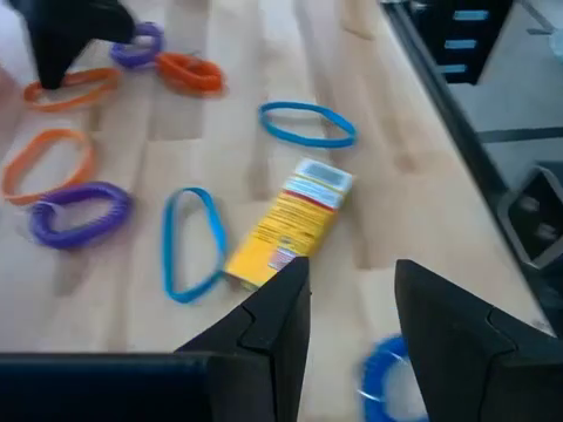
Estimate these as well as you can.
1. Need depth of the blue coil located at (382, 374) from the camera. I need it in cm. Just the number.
17.0
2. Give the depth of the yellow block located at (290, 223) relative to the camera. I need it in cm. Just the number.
21.6
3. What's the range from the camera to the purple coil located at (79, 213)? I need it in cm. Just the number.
24.1
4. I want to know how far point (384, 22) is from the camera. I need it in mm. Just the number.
381
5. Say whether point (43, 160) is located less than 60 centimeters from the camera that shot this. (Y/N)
Y
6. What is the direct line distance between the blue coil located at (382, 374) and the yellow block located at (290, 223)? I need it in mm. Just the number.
92
